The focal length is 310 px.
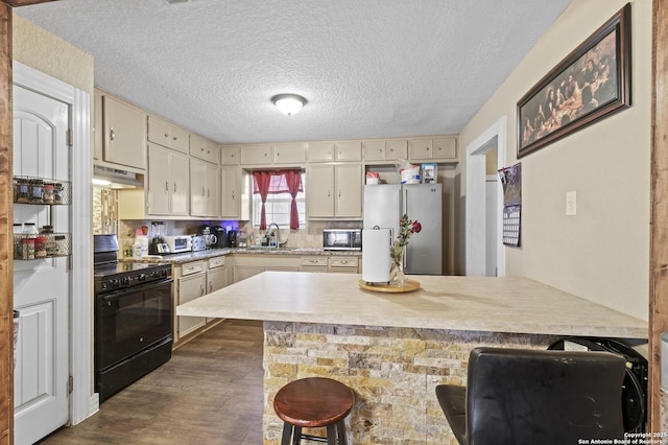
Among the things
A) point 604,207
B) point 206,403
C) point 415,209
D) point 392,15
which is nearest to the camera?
point 604,207

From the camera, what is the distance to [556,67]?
170 cm

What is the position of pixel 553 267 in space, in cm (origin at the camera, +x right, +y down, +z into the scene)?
(125, 26, 175)

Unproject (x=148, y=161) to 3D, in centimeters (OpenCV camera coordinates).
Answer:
(-194, -64, 324)

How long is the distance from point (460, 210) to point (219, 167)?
349cm

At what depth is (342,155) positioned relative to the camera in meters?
4.38

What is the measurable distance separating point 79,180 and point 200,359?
190 centimetres

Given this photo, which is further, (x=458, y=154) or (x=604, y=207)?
(x=458, y=154)

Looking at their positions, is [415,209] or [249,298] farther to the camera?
[415,209]

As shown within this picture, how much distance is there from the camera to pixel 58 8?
1666mm

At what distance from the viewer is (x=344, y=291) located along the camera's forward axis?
1591 mm

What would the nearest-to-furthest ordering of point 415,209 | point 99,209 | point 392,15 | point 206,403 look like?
point 392,15 → point 206,403 → point 99,209 → point 415,209

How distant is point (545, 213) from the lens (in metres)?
1.85

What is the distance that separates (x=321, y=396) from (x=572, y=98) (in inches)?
72.9

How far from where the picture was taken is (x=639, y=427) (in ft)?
3.45

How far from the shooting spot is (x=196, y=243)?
13.7 ft

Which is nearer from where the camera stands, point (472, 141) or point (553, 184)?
point (553, 184)

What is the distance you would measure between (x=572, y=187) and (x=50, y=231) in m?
2.95

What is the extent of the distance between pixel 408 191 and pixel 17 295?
3512mm

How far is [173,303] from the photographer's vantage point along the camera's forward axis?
3.19 meters

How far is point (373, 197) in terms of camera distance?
395 cm

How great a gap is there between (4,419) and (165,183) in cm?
275

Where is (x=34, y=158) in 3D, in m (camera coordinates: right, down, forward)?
(-1.76, -0.38, 1.82)
